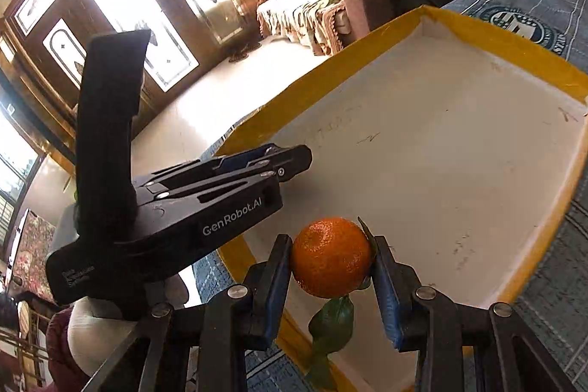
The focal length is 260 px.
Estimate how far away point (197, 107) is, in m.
2.146
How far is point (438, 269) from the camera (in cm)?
14.6
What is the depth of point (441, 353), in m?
0.048
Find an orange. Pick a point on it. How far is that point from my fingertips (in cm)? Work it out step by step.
Where the fingertips would meet: at (330, 246), depth ~ 12.9 cm
Orange: at (331, 256), depth ~ 9.8 cm
Ahead = object depth - fingertip depth = 9.8 - 12.9 = -3.1 cm
Right of the fingertips ~ 0.0 cm
Down from the fingertips ~ -0.5 cm
Straight-line distance = sqrt(ahead**2 + right**2 + down**2) = sqrt((-3.1)**2 + 0.0**2 + (-0.5)**2) = 3.1 cm
